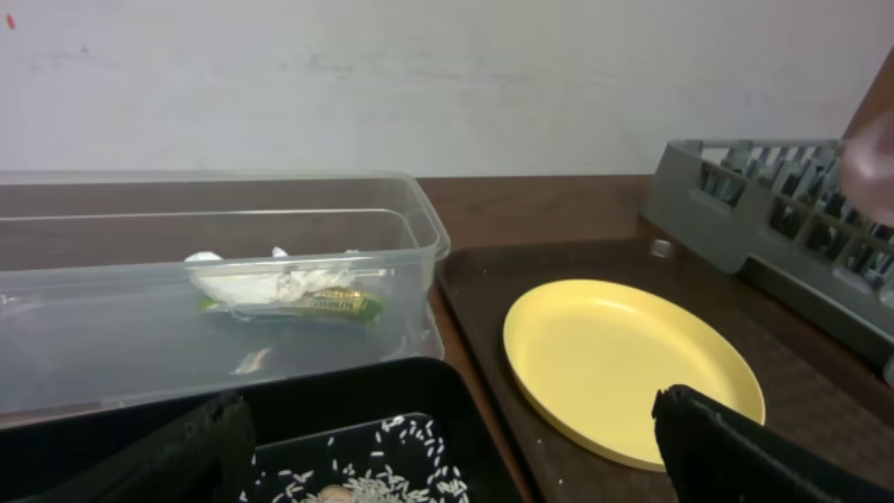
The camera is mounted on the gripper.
In this image, the pale-yellow plate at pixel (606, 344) sits on the gripper's right.
The approach-axis offset between the TCP and the pale-yellow plate is 228 millimeters.
